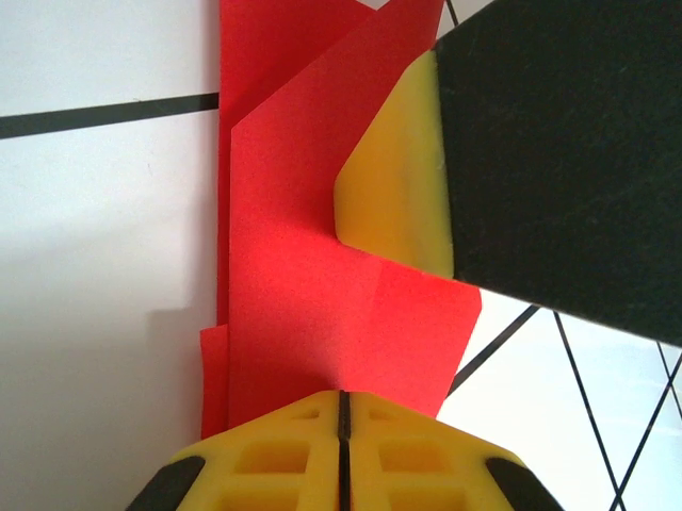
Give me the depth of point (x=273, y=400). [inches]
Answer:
3.7 in
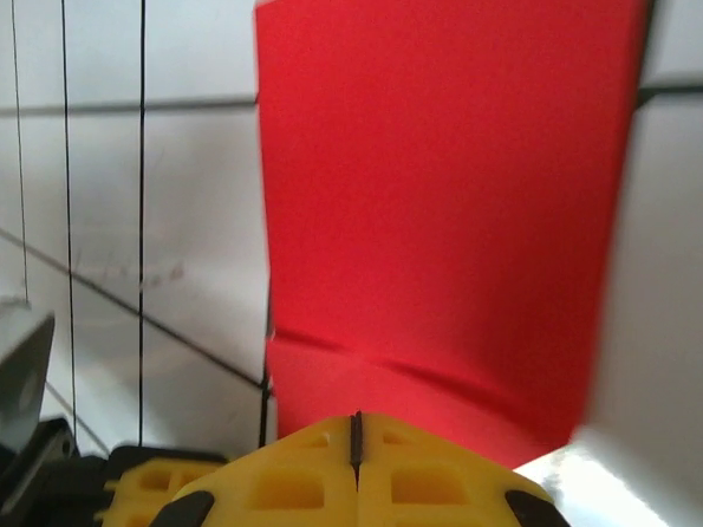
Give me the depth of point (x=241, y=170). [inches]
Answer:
6.6 in
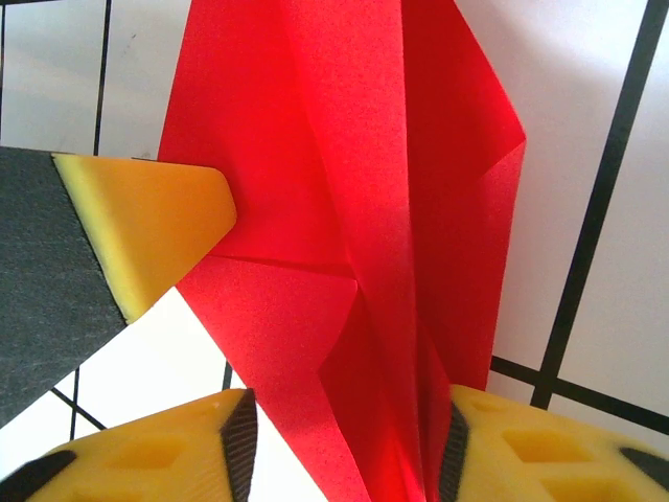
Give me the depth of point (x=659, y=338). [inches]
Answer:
3.5 in
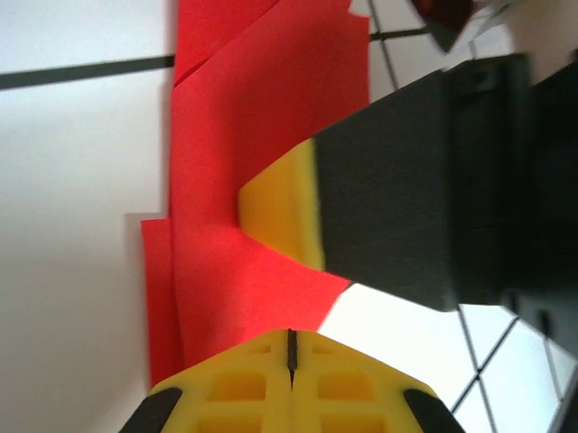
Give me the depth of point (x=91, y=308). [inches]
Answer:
3.7 in
